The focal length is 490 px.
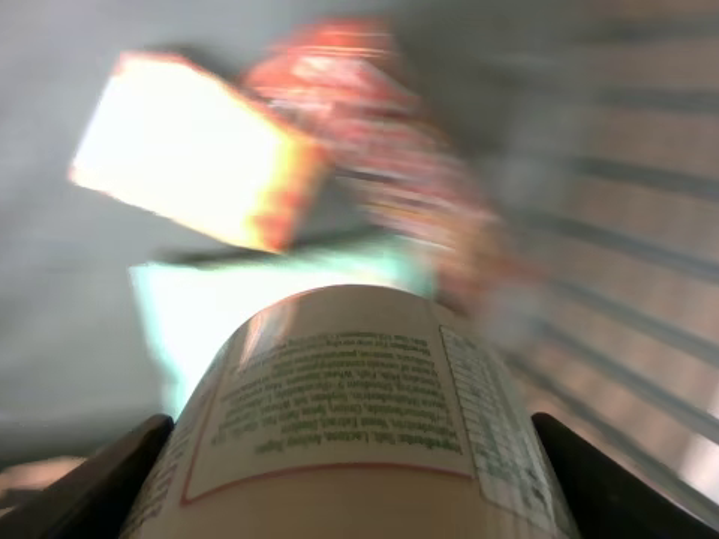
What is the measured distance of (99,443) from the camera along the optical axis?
22.5cm

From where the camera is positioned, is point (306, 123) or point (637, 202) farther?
point (637, 202)

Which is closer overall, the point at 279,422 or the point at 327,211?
the point at 279,422

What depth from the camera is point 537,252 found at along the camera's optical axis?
29.9 centimetres

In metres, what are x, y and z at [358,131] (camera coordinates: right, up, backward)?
(-0.001, 0.064, -0.224)

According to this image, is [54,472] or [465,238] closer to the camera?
[54,472]

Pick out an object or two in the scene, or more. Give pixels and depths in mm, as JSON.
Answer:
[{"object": "labelled container", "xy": [351, 397], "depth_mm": 66}]

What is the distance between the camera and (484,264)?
294 mm

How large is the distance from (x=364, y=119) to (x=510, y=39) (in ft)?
0.326

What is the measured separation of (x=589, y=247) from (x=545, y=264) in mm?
30

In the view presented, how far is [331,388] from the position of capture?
68 millimetres

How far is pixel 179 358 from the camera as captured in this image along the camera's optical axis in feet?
0.710

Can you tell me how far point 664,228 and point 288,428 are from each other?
0.775 ft

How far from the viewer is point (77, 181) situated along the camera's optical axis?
0.643 feet

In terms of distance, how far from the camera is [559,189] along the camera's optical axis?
11.07 inches

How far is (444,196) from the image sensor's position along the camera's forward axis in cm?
26.0

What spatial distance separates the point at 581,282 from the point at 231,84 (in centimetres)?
21.2

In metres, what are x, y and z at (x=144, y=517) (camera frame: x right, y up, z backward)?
(-0.028, -0.032, -0.061)
